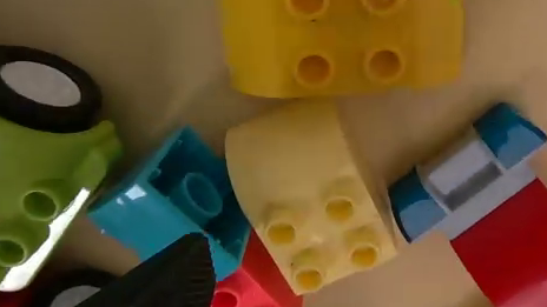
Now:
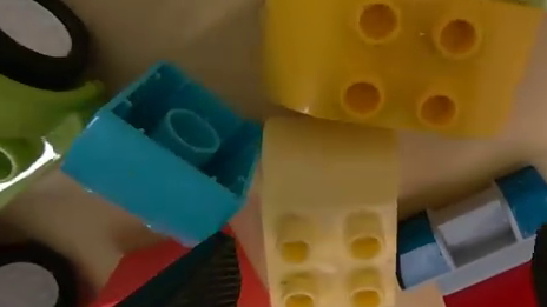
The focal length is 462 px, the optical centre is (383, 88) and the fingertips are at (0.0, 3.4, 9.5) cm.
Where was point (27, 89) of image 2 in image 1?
[52, 136]
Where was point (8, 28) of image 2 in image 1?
[26, 92]
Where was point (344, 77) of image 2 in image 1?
[293, 55]
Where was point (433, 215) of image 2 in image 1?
[421, 169]
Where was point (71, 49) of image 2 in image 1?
[80, 97]
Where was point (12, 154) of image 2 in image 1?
[53, 194]
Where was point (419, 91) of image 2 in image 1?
[362, 51]
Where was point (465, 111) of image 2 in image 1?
[410, 59]
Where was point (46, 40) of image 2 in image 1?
[59, 94]
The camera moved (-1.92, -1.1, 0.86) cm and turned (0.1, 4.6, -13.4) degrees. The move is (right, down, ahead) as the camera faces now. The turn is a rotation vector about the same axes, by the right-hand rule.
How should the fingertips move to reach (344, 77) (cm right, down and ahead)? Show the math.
Same point in image 1: (293, 55)
Lens distortion: small
Without the rotation = (293, 55) rotated by (-0.1, -4.6, 13.4) degrees = (264, 31)
Shift in x = 264 - 344 = -80 px
Pixels from centre = 264 - 383 = -119 px
Depth = (focal length · move right - pixels from centre · move ahead) / shift = (462 · (-1.92) - (-119) · 0.86) / (-80) = (-887.04 - (-102.34)) / (-80) = -784.7 / (-80) = 9.8 cm
Right of the camera = (x - centre x) · depth / focal length = (344 - 383) · 9.8 / 462 = -0.8 cm
Down from the camera = (y - centre y) · depth / focal length = (77 - 88) · 9.8 / 462 = -0.2 cm
From the fingertips = (right, down, depth) - fingertips = (-0.8, -0.2, 9.8) - (0.0, 3.4, 9.5) = (-0.8, -3.6, 0.3) cm
Would the fingertips close on that exact spot? no
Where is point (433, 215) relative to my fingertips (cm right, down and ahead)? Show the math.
Same point in image 1: (421, 169)
Lens distortion: small
Without the rotation = (421, 169) rotated by (-0.1, -4.6, 13.4) degrees = (364, 172)
Shift in x = 364 - 433 = -69 px
Pixels from centre = 364 - 383 = -19 px
Depth = (focal length · move right - pixels from centre · move ahead) / shift = (462 · (-1.92) - (-19) · 0.86) / (-69) = (-887.04 - (-16.34)) / (-69) = -870.7 / (-69) = 12.6 cm
Right of the camera = (x - centre x) · depth / focal length = (433 - 383) · 12.6 / 462 = 1.4 cm
Down from the camera = (y - centre y) · depth / focal length = (215 - 88) · 12.6 / 462 = 3.5 cm
From the fingertips = (right, down, depth) - fingertips = (1.4, 3.5, 12.6) - (0.0, 3.4, 9.5) = (1.4, 0.1, 3.1) cm
Would the fingertips close on that exact spot? no
